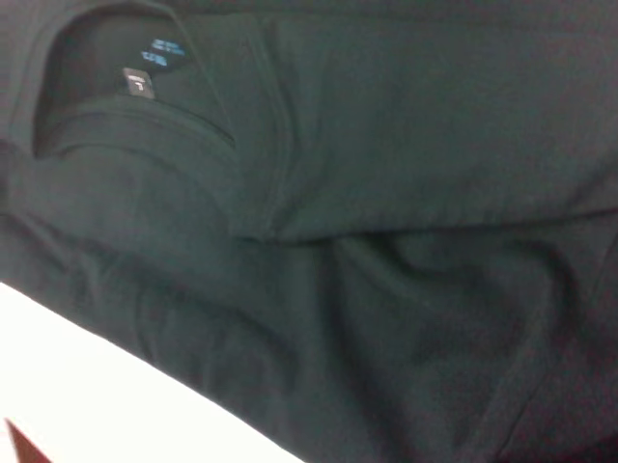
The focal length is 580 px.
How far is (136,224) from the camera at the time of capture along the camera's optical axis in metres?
0.324

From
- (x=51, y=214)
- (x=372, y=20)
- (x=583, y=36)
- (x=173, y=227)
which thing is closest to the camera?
(x=583, y=36)

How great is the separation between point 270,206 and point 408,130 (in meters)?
0.075

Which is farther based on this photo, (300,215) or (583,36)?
(300,215)

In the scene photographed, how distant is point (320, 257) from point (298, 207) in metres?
0.025

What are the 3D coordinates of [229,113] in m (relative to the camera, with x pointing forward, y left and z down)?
(0.296, 0.043, -0.061)

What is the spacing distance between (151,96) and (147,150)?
3.0 cm

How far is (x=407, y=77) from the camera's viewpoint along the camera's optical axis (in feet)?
0.798

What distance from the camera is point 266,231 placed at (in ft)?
0.918

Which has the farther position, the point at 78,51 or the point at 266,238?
the point at 78,51

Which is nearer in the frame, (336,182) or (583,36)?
(583,36)

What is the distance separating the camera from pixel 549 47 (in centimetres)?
21.7

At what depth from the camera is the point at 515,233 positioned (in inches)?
9.16

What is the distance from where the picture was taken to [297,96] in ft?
0.897

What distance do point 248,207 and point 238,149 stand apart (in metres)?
0.031

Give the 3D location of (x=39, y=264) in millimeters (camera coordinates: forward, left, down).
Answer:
(367, 171, 20)

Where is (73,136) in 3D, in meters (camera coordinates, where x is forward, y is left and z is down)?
(0.359, 0.147, -0.059)

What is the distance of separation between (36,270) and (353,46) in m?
0.243

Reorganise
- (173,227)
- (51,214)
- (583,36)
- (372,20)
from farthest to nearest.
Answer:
1. (51,214)
2. (173,227)
3. (372,20)
4. (583,36)

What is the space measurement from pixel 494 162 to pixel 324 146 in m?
0.075

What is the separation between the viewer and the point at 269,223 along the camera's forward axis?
0.278m

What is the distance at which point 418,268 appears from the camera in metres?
0.248

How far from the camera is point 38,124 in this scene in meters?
0.373
